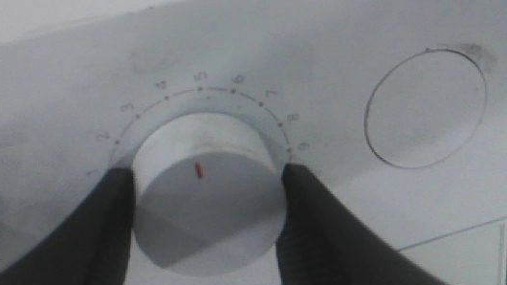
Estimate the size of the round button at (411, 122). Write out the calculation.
True span ≈ 3.4 cm
Edge pixels: (378, 156), (472, 62)
Apparent span = √((472 − 378)² + (156 − 62)²) = 133 px
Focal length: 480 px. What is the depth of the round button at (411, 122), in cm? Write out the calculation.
Depth = focal length × true span ÷ apparent span = 480 × 3.4 ÷ 133 = 12.3 cm
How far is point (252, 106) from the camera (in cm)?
11.8
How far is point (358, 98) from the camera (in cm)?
12.4
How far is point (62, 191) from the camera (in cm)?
12.2
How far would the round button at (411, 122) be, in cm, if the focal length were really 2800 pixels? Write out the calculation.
Depth = focal length × true span ÷ apparent span = 2800 × 3.4 ÷ 133 = 71.6 cm
